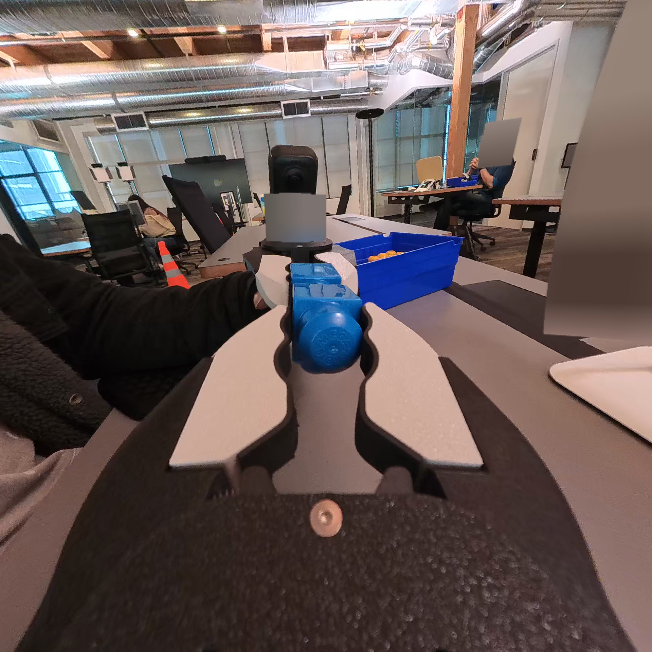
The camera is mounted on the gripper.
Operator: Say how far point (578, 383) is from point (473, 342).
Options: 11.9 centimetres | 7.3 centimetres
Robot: 11.9 centimetres
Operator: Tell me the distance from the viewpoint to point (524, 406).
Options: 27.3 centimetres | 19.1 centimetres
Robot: 27.3 centimetres
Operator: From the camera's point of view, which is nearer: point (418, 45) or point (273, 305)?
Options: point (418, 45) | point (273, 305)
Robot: point (273, 305)
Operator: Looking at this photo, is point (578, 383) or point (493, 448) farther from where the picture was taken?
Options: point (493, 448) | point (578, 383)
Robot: point (578, 383)
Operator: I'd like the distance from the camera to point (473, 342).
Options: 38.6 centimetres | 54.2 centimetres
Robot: 38.6 centimetres
